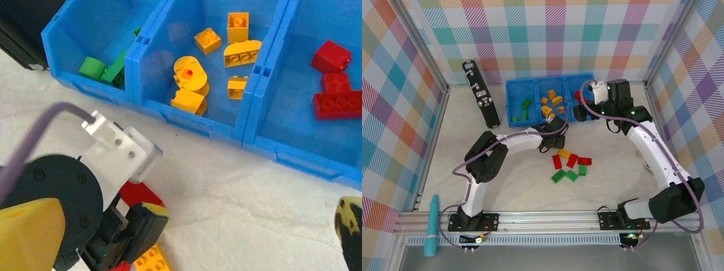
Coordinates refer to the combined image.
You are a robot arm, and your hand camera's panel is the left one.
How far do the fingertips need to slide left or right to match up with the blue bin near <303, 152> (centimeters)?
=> Around 12.0cm right.
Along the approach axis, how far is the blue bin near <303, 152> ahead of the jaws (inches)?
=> I'd say 7.4in.
